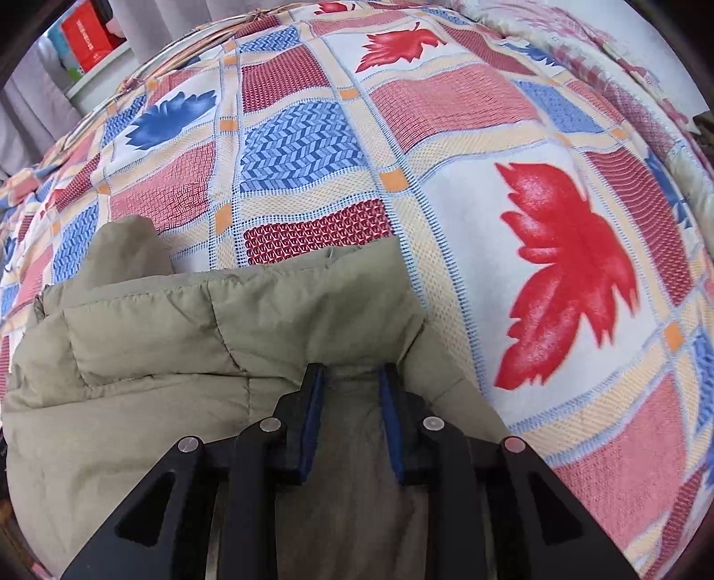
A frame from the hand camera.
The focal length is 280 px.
### Is it the case that the jacket located at (223, 320) is closer to the camera than pixel (533, 229)?
yes

### how far is it pixel (203, 195) to the jacket located at (223, 320)
Report lengths in meters. Roughly is fine.
Just about 0.14 m.

### Distance of pixel (433, 421) from the lens, in meters? Roughly is fine.
The camera is 0.08 m from pixel (433, 421).

### Give me the depth of pixel (393, 338). Report lengths in meters. Roughly is fine.
Somewhere near 0.11 m.

